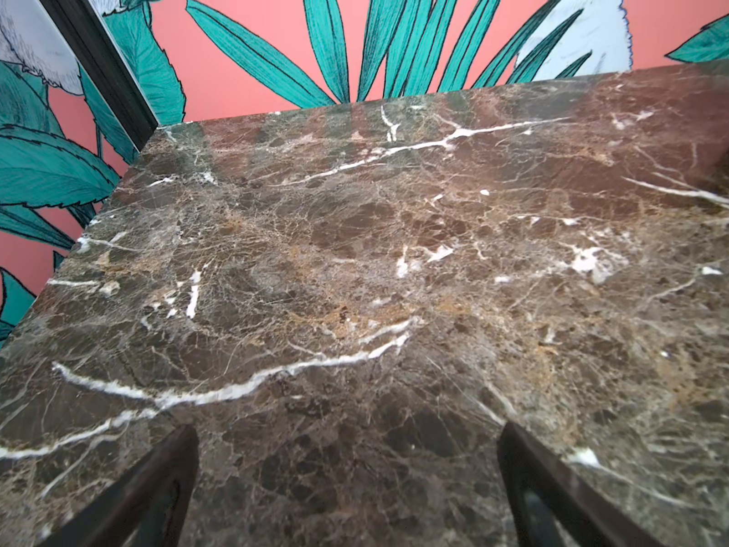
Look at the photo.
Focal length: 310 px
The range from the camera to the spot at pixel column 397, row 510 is 13.8 cm.
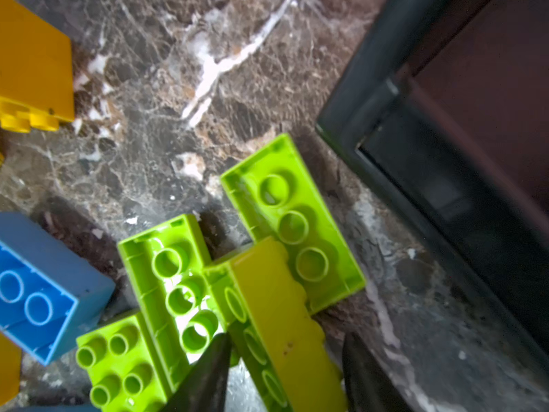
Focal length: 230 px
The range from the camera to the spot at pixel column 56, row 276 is 10.0 cm.
